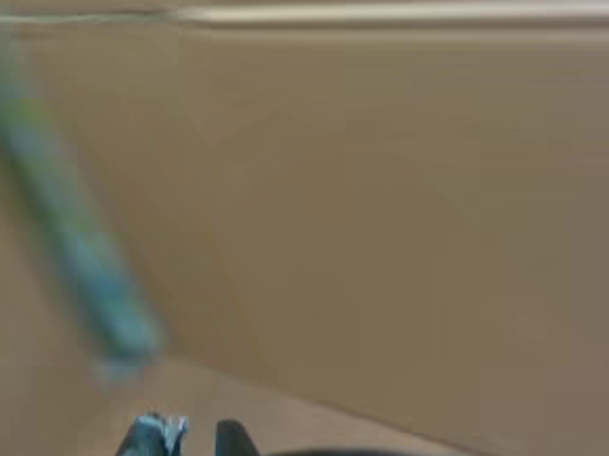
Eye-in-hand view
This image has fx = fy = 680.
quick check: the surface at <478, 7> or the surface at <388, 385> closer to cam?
the surface at <478, 7>
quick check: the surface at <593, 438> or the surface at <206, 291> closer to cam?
the surface at <593, 438>
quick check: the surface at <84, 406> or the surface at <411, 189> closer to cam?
the surface at <411, 189>
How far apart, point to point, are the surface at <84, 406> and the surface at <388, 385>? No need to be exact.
35 centimeters
